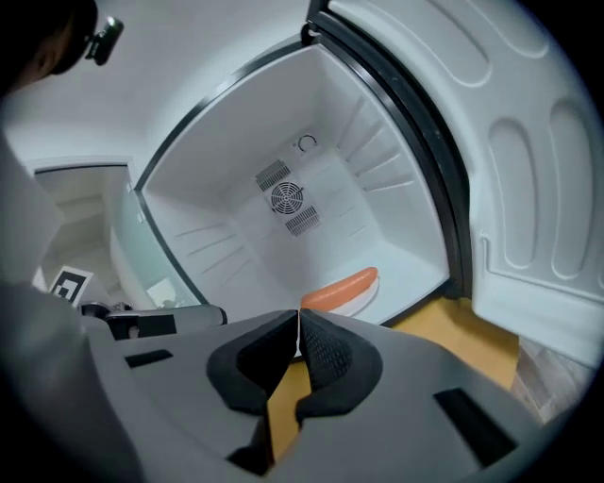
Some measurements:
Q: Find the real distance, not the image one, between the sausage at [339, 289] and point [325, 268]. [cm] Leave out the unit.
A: 13.2
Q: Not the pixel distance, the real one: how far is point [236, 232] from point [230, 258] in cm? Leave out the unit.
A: 9.5
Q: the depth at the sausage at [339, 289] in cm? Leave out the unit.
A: 27.0
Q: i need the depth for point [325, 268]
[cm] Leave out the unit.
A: 40.1
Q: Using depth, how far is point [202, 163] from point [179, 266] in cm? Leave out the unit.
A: 19.4
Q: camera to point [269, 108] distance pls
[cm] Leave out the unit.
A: 19.3
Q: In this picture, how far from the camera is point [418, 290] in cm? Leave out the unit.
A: 19.1
